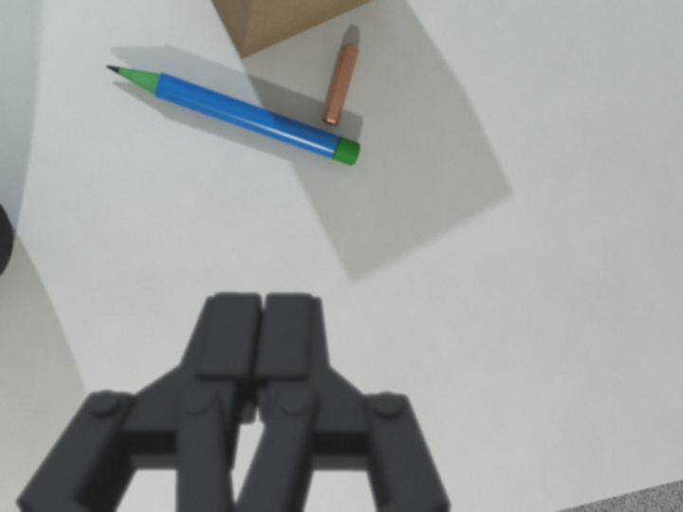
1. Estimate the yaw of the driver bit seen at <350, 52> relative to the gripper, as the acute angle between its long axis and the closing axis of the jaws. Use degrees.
75
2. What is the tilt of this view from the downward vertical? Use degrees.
12
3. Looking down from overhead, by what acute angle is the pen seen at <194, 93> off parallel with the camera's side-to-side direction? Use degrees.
17
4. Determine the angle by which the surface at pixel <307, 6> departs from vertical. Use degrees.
0
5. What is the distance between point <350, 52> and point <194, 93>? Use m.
0.069
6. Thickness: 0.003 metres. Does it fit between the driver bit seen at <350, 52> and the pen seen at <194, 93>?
yep
